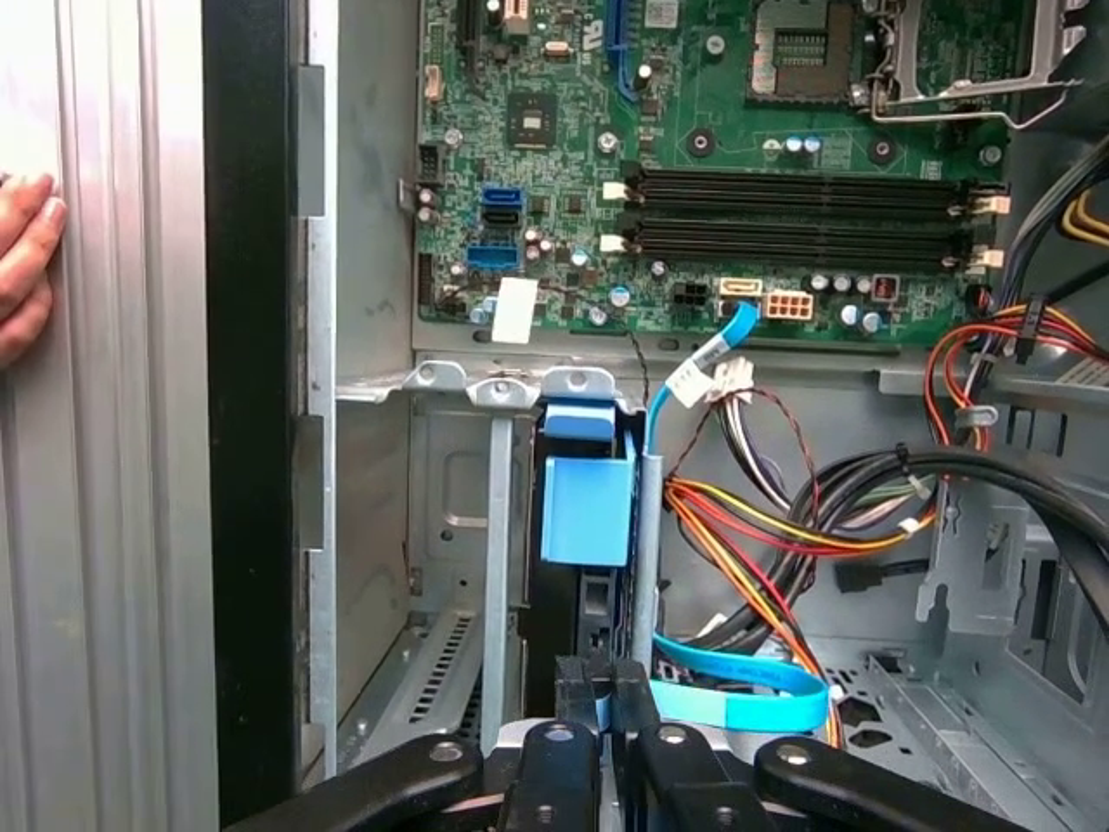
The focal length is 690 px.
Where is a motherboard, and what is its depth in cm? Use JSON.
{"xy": [667, 163], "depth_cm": 28.8}
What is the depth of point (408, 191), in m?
0.285
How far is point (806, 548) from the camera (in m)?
0.246
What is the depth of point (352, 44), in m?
0.222
